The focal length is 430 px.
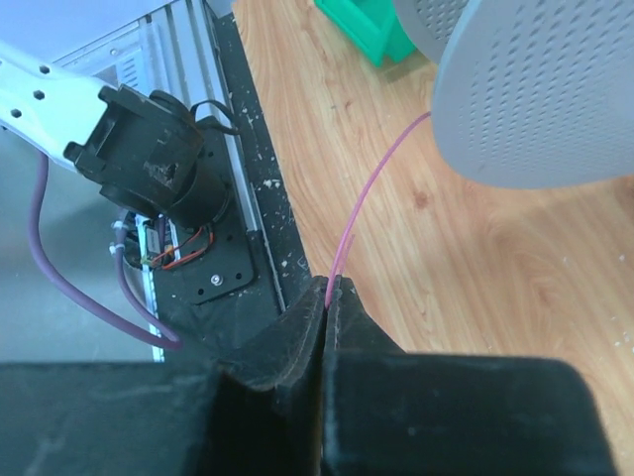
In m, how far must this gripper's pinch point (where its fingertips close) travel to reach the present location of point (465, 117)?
0.072

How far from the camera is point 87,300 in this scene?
27.3 cm

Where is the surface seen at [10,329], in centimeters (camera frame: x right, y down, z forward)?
(-32.6, 9.8, 47.1)

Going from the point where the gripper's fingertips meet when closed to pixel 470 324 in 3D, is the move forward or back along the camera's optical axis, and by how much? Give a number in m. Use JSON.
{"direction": "forward", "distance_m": 0.178}

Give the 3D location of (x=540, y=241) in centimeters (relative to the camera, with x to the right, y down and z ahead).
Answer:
(17.9, 0.3, 32.9)

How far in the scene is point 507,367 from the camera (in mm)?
33

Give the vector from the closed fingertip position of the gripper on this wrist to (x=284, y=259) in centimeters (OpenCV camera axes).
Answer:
(-3.4, 0.4, 26.8)

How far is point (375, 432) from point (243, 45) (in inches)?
21.12

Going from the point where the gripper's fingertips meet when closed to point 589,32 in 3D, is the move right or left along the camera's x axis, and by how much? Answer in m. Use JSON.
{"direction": "right", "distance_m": 0.063}

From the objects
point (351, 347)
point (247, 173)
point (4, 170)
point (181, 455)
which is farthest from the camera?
point (4, 170)

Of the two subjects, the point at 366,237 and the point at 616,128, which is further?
the point at 366,237

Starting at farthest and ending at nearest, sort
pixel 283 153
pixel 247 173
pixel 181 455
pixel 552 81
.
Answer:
pixel 247 173
pixel 283 153
pixel 552 81
pixel 181 455

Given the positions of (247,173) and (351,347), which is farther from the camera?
(247,173)

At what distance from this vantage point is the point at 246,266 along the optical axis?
397 mm

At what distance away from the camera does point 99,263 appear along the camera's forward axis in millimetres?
460

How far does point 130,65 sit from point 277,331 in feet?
1.838

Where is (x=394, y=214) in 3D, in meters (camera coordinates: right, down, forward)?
(0.070, -0.021, 0.376)

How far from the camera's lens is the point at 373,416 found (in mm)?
31

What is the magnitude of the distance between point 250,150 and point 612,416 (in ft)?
1.320

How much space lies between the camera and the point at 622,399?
280 millimetres

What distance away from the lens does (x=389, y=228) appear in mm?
374

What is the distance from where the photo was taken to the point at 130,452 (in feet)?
0.100

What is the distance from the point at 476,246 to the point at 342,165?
0.484 ft

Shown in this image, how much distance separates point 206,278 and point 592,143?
1.099ft

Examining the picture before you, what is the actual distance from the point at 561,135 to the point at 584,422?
142mm

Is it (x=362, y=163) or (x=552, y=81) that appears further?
(x=362, y=163)

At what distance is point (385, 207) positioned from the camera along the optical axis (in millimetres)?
382
